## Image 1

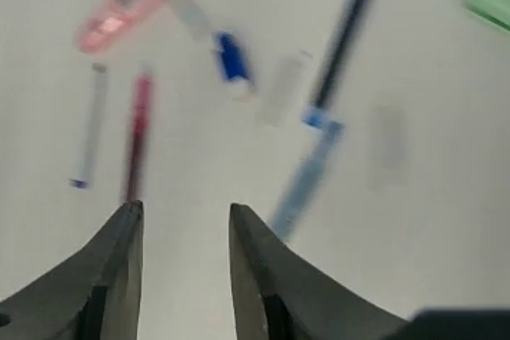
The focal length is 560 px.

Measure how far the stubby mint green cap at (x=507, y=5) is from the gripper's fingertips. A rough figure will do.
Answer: 218 mm
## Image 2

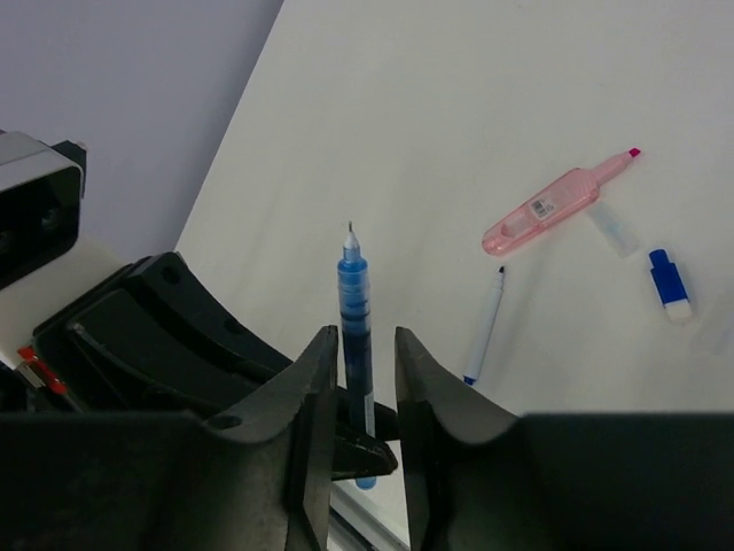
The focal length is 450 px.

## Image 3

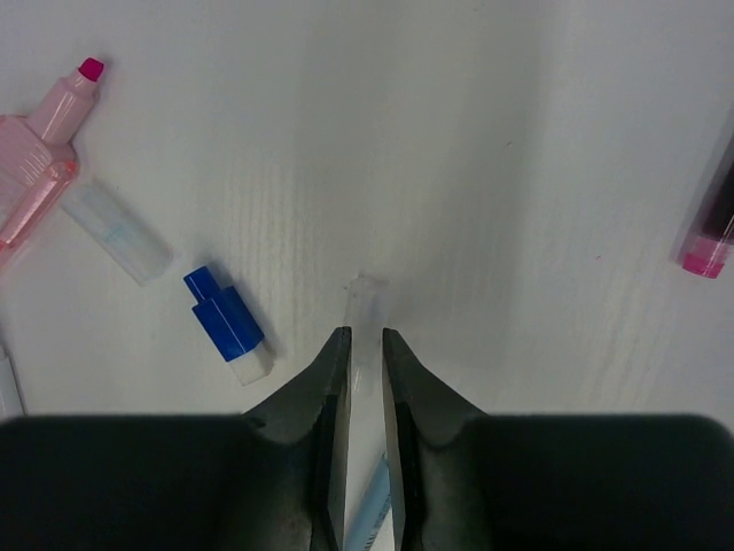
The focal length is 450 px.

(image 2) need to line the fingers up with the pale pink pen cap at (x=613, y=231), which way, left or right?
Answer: right
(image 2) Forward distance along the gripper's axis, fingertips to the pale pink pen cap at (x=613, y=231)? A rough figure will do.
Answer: 126 mm
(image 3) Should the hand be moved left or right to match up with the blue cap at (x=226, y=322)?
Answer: left
